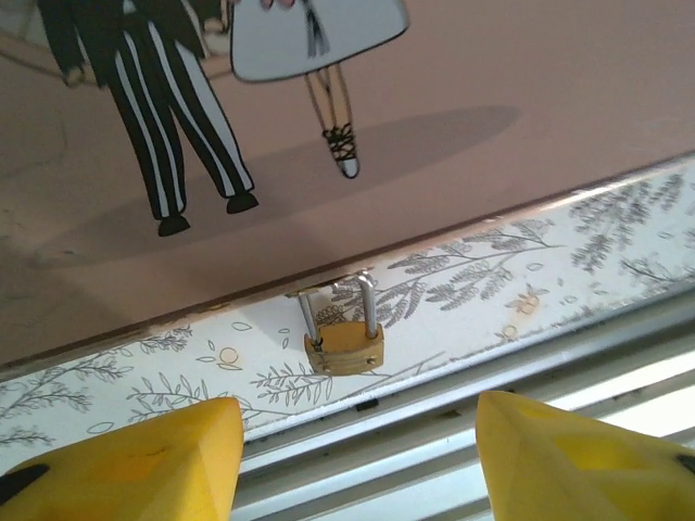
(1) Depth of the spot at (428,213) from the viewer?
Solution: Roughly 0.091 m.
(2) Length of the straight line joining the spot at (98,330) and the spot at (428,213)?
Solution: That's roughly 0.075 m.
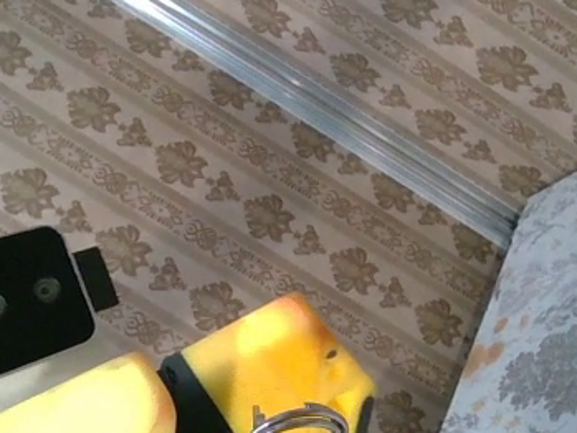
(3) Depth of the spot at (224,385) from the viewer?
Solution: Roughly 0.172 m.
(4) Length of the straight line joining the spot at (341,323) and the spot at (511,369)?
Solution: That's roughly 0.228 m.
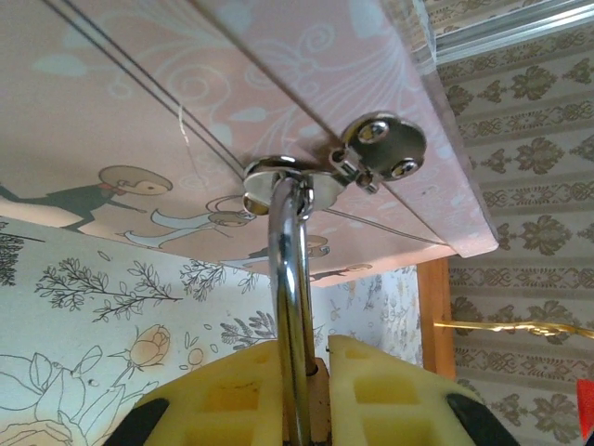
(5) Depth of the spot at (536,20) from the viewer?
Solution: Roughly 0.648 m.
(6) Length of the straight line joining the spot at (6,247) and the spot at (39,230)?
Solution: That's roughly 0.010 m.
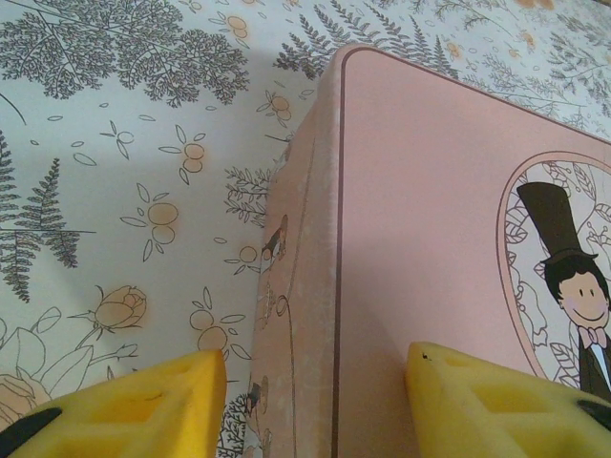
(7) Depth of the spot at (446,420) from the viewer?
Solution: Roughly 0.068 m.
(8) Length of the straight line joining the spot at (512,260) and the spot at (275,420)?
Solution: That's roughly 0.092 m.
